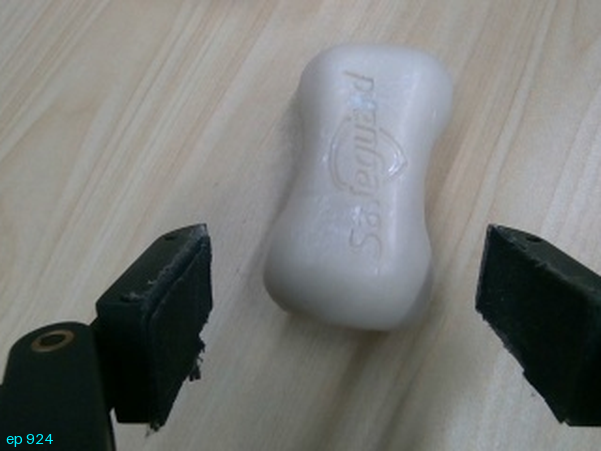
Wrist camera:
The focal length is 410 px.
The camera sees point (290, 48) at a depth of 6.6 inches.
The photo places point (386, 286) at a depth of 4.4 inches.
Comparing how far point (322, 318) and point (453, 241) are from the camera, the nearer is point (322, 318).
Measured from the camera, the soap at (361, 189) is 4.6 inches away.
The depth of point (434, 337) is 5.3 inches.
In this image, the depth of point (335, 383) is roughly 5.3 inches.
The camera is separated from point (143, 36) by 7.1 inches.
